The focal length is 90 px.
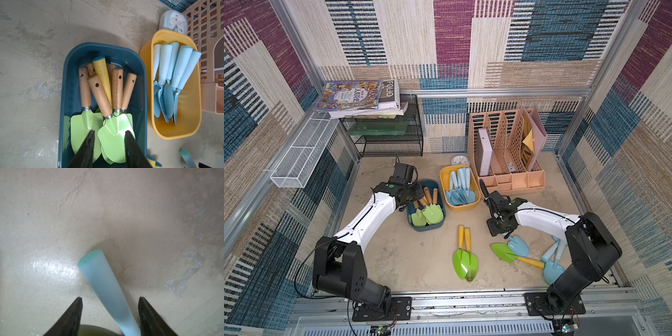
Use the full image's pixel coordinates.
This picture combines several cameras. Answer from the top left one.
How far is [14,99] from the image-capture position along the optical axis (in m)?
0.182

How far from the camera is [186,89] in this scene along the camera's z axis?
0.937 ft

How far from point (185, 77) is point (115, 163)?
0.263 m

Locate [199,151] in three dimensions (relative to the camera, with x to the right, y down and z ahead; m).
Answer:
(0.307, 0.221, 0.337)

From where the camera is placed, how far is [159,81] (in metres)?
0.263

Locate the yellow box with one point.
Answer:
[196, 101]

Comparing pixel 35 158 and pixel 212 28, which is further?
pixel 212 28

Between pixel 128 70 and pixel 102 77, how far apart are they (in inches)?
3.52

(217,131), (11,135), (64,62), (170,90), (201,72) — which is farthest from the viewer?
(217,131)

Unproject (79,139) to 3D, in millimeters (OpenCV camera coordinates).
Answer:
(-69, 112, 204)

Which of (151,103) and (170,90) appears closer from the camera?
(151,103)

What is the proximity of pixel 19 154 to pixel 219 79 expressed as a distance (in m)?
0.538

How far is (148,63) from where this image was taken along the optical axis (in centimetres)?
21.9

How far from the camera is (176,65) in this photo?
0.829ft

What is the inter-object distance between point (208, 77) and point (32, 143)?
44.2cm

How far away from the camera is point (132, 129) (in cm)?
21.5

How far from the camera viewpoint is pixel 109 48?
183mm

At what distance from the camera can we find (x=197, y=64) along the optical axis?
0.258 meters
